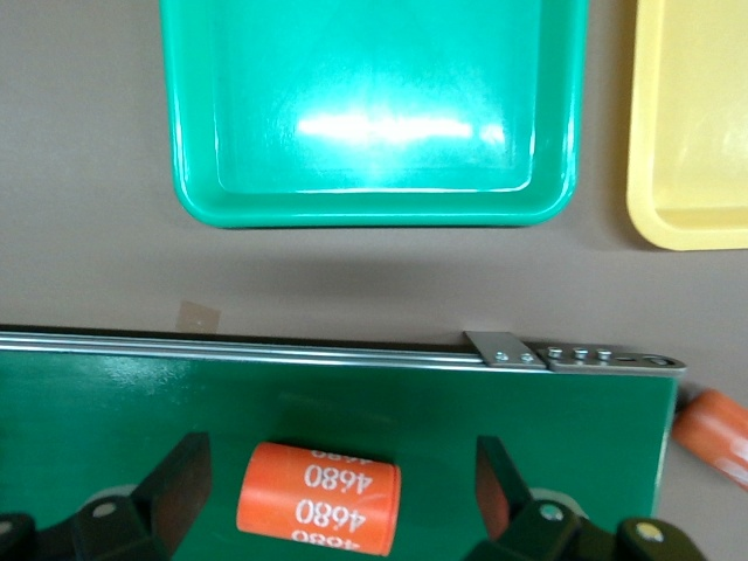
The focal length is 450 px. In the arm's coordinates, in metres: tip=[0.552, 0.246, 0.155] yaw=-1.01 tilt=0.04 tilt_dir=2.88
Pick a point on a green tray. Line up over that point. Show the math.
Green tray: pixel (320, 111)
Where the gripper would land: (360, 364)
Gap right in the picture ≈ -0.027 m
Gap up in the picture ≈ 0.153 m
Picture right, in the arm's axes = (cos(yaw), sin(yaw)) = (cos(-1.01), sin(-1.01)) = (0.532, -0.847)
Picture up, in the arm's axes = (-sin(yaw), cos(yaw)) = (0.847, 0.532)
Move = gap right * picture right + gap up * picture up = -0.027 * (0.532, -0.847) + 0.153 * (0.847, 0.532) = (0.115, 0.104) m
New position = tip + move = (0.552, 0.246) + (0.115, 0.104) = (0.667, 0.350) m
Length of the move = sqrt(0.115^2 + 0.104^2) = 0.155 m
Lined up already (within 0.02 m)? 0.155 >= 0.02, so no
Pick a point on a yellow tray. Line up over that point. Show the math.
Yellow tray: pixel (690, 110)
Where the gripper would land: (360, 364)
Gap right in the picture ≈ 0.215 m
Gap up in the picture ≈ 0.150 m
Picture right, in the arm's axes = (cos(yaw), sin(yaw)) = (cos(-1.01), sin(-1.01)) = (0.532, -0.847)
Picture up, in the arm's axes = (-sin(yaw), cos(yaw)) = (0.847, 0.532)
Move = gap right * picture right + gap up * picture up = 0.215 * (0.532, -0.847) + 0.150 * (0.847, 0.532) = (0.241, -0.102) m
New position = tip + move = (0.552, 0.246) + (0.241, -0.102) = (0.793, 0.144) m
Length of the move = sqrt(0.241^2 + (-0.102)^2) = 0.262 m
Lined up already (within 0.02 m)? 0.262 >= 0.02, so no
